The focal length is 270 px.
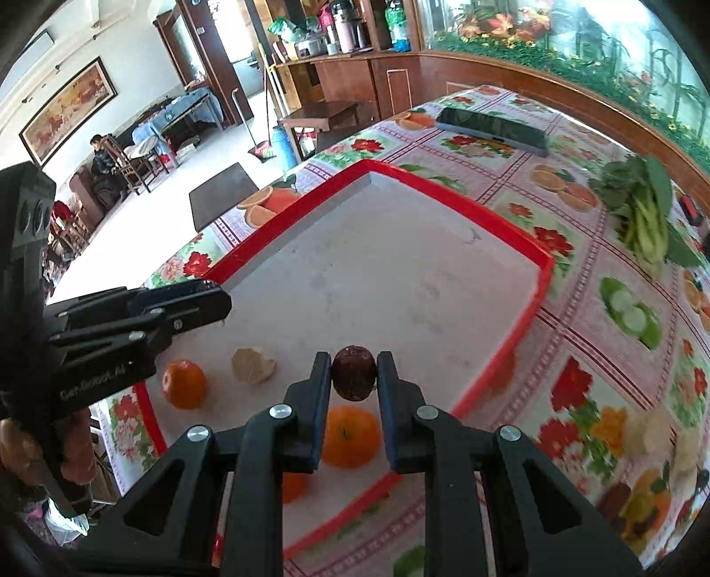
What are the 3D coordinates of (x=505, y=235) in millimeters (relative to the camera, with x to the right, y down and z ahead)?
(116, -44, 180)

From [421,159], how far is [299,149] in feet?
4.424

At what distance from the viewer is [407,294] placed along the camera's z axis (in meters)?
0.191

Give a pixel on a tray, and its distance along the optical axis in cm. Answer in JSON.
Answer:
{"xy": [510, 227], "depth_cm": 17.2}

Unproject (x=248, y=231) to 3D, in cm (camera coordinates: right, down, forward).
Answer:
(-10.5, -6.2, 25.9)

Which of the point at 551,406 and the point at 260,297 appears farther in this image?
the point at 260,297

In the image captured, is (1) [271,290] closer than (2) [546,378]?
No

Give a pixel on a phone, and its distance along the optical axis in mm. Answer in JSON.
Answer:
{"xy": [491, 124], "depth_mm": 294}

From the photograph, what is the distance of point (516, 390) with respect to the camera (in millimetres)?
141

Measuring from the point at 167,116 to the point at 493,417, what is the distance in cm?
363.4

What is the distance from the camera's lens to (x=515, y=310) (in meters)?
0.165

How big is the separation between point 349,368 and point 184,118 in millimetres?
4257

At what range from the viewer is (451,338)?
0.547ft

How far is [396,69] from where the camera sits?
97.1cm

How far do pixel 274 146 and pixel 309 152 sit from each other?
25.1 cm

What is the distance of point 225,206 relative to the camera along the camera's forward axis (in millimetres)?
814

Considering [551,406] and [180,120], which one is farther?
[180,120]

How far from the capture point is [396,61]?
3.067 ft

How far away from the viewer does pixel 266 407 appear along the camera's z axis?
164 mm

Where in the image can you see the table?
(590, 337)
